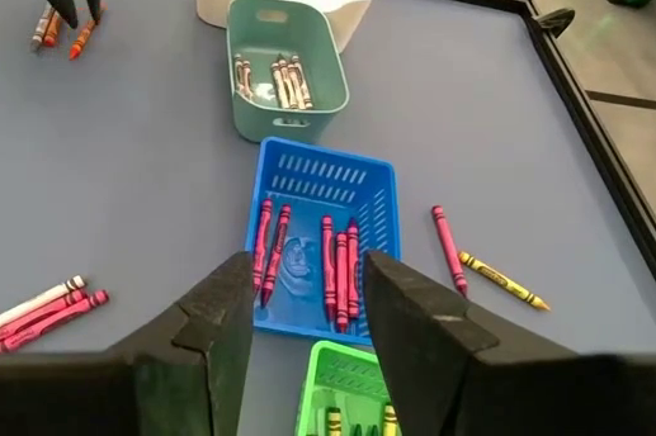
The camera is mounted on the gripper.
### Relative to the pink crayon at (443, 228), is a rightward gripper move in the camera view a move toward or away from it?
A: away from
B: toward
B

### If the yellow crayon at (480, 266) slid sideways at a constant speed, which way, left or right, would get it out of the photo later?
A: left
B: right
A

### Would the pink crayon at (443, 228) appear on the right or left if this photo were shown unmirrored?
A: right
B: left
A

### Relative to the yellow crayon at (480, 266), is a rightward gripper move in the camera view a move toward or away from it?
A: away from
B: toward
B

